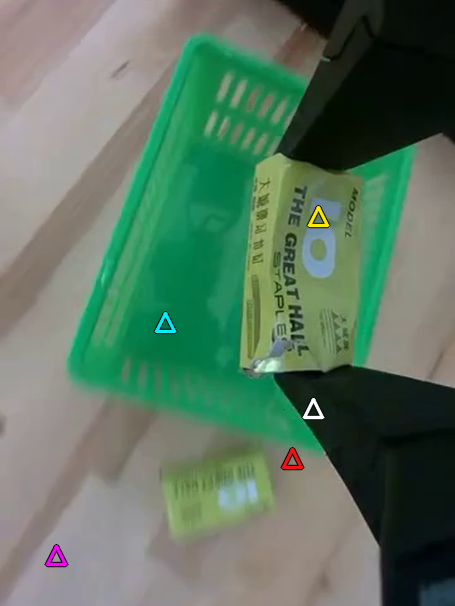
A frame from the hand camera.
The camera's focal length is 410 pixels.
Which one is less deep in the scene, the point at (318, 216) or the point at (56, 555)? point at (318, 216)
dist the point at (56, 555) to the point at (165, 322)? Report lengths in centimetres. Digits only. 11.9
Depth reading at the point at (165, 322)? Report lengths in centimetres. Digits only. 20.9
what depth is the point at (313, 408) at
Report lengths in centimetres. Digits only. 8.0
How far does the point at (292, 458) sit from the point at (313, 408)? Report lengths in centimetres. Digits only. 15.4
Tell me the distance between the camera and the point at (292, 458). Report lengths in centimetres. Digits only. 21.9
